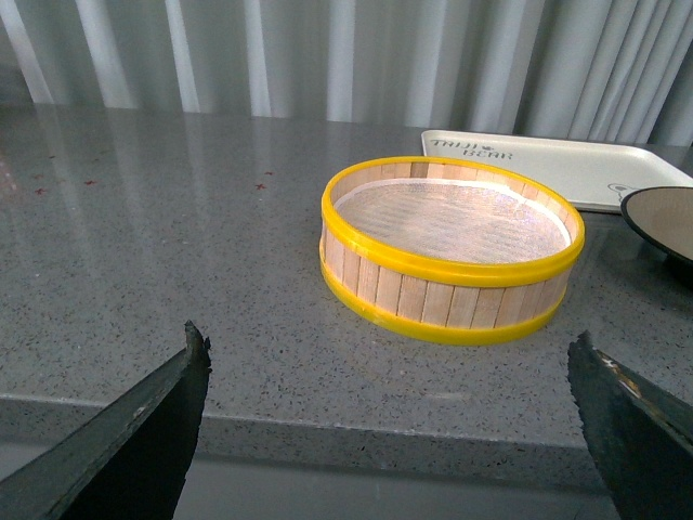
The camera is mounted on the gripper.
I want to know how far point [598, 152] is from the camera.
~73.4 cm.

I want to know how far point [508, 307] is from the camera.
~29.8 cm.

I want to know how far point [258, 437] is from the camera.
~25.8 cm.

I want to know how far point [325, 141] is from the camera.
~71.6 cm.

I want to know how far point [394, 478] is from the camera.
~26.5 cm.

I want to know how far point [327, 408] is from the camera.
~26.0 cm.

